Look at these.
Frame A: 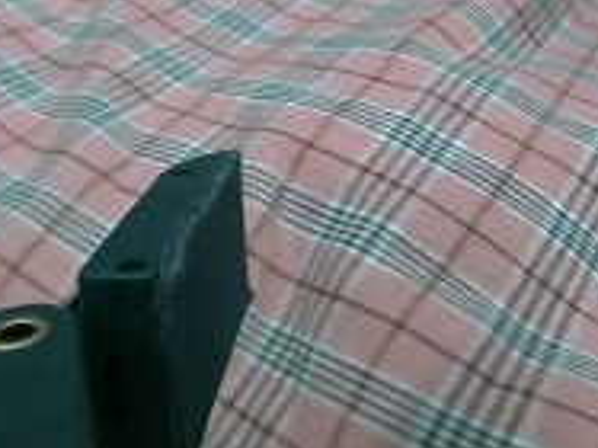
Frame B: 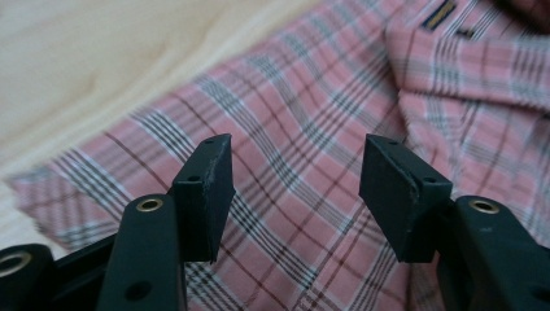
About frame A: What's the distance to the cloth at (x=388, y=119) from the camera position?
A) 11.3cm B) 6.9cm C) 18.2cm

C)

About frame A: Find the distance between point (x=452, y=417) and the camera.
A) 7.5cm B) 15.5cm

B)

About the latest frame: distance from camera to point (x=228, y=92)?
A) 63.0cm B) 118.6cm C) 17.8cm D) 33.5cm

C)

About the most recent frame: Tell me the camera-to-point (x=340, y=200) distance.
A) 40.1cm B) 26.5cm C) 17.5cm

C)

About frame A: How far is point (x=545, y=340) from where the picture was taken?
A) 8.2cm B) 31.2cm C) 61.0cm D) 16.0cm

D)

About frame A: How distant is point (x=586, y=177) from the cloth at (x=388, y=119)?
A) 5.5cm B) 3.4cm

A)

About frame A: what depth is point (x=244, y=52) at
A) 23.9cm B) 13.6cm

A)

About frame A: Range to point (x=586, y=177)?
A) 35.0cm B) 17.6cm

B)

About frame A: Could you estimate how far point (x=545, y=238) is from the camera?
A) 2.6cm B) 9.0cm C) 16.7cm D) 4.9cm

C)

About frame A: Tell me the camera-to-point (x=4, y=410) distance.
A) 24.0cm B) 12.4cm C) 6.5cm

C)

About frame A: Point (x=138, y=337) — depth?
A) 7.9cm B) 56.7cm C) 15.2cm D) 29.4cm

A)

